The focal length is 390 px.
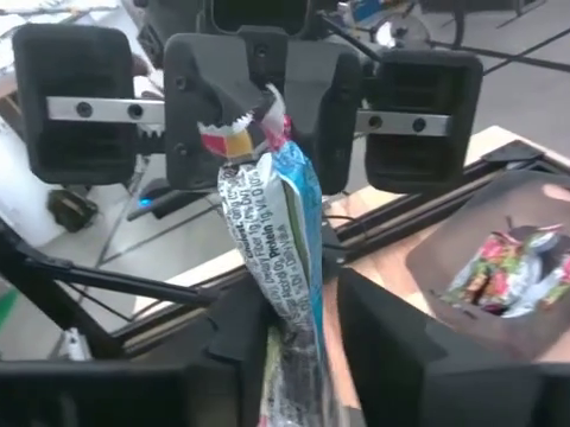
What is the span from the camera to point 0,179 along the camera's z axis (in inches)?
145.96

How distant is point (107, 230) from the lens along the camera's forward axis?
12.038 ft

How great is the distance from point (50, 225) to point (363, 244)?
14.406ft

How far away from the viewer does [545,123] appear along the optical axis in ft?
6.90

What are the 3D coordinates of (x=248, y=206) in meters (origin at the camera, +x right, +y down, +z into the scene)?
(-0.008, -0.001, 0.081)

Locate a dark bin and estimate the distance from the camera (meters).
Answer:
(550, 203), 0.466 meters

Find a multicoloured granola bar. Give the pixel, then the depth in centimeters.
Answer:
(283, 248), 8.4 centimeters

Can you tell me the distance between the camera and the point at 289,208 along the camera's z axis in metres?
0.08

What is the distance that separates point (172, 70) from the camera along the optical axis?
0.14 m

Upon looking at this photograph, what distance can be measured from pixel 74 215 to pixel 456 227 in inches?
172.43

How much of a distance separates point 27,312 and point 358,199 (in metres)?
3.34

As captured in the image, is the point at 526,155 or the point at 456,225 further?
the point at 526,155

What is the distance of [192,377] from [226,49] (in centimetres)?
12.9

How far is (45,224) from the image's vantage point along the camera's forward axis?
4027mm

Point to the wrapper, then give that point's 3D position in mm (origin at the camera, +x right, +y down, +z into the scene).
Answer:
(289, 344), at (1, 32, 95)

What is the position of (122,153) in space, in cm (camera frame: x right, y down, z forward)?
(-7.2, -2.6, 16.7)

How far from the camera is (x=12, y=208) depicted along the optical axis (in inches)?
149.11

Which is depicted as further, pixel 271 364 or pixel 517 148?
pixel 517 148

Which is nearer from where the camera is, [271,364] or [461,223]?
[271,364]

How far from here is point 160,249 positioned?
2.84 meters
